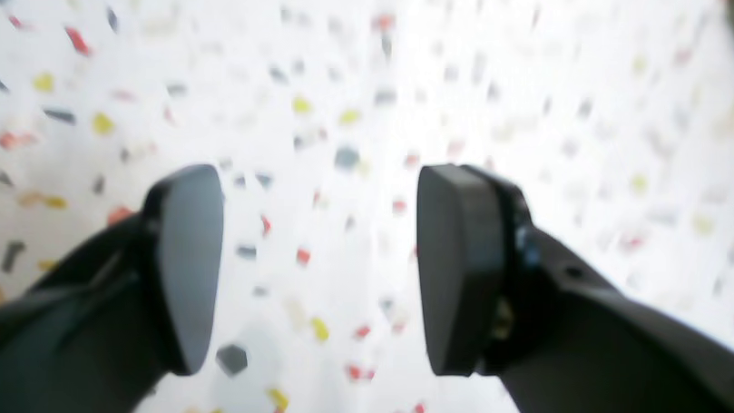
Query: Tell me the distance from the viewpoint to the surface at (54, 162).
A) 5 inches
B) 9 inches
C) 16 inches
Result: B) 9 inches
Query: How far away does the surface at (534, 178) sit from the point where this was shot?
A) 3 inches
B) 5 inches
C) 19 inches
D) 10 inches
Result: D) 10 inches
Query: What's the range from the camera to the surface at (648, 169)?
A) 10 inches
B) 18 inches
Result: A) 10 inches
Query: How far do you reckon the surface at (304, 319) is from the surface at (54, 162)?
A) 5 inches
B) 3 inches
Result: A) 5 inches
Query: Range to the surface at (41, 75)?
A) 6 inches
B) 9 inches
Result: B) 9 inches
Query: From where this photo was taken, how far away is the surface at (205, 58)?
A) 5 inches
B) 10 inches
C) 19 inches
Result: B) 10 inches
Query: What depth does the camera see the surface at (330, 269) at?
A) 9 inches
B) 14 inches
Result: A) 9 inches
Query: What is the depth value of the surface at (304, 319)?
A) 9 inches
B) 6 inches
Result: A) 9 inches
